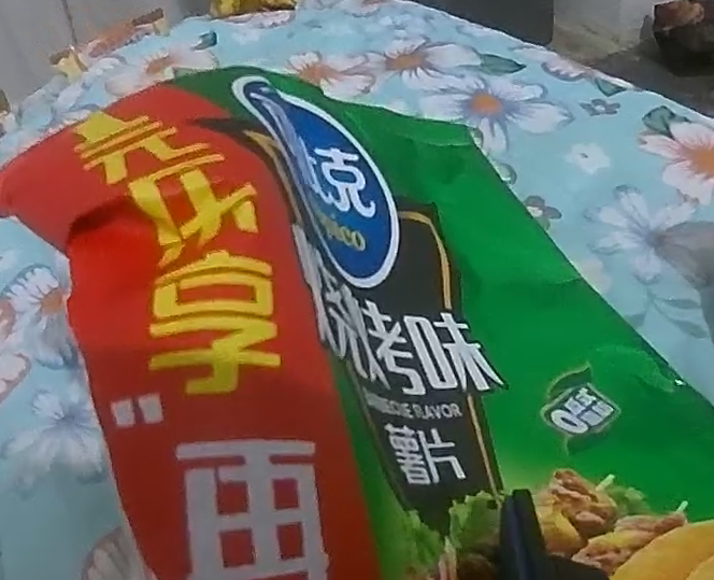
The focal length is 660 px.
camera range to the spot at x=28, y=373 (cm): 19.7
the spot at x=547, y=138 farther than the spot at x=560, y=242 by (cm): 5.3
measured distance the spot at x=547, y=138 to the spot at x=66, y=454 (cm): 21.0
farthest of the spot at x=50, y=532 and the spot at x=229, y=23: spot at x=229, y=23
